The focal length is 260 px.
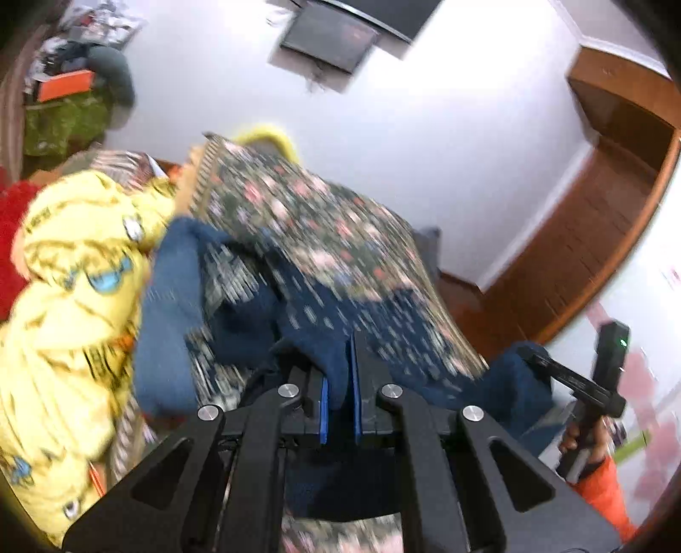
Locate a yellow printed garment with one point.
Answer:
(77, 272)

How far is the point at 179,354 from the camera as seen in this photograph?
0.203 meters

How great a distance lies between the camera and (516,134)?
130.4 centimetres

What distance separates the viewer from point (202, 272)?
0.296 m

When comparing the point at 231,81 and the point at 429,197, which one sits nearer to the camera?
the point at 231,81

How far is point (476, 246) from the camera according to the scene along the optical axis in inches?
77.28

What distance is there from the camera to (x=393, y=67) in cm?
101.7

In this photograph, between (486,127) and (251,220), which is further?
(486,127)

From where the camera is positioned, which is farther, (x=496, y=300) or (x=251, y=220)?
(x=496, y=300)

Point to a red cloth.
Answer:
[12,221]

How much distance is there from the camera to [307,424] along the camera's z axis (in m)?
0.068

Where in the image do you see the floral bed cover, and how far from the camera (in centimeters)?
(307, 212), 62.6 centimeters

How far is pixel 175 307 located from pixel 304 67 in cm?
128.3

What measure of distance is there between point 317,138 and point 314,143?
31 mm

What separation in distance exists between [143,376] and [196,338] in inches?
2.79

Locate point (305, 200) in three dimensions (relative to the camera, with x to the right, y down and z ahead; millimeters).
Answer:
(-91, -187, 638)

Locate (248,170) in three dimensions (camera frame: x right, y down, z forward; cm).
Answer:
(-20.6, -22.9, 52.0)

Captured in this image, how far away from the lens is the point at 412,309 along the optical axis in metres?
0.463

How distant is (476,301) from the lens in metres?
2.236

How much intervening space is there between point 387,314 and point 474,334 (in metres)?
1.709
